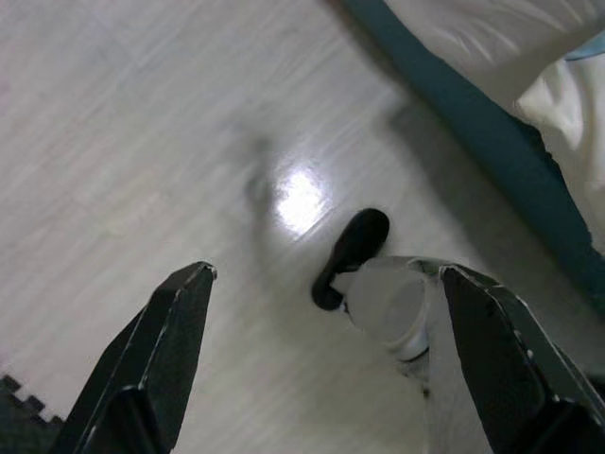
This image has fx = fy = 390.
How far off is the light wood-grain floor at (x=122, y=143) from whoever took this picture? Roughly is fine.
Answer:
658 millimetres
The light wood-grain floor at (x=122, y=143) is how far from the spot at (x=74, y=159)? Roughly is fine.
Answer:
88 millimetres
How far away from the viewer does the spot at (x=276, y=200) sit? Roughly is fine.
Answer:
657 millimetres
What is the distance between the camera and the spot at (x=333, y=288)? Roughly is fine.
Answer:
630 millimetres
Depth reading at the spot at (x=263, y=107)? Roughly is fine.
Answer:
645 millimetres
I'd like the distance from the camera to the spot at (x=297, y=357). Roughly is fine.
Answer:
671 millimetres
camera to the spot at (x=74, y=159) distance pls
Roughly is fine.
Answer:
660 millimetres
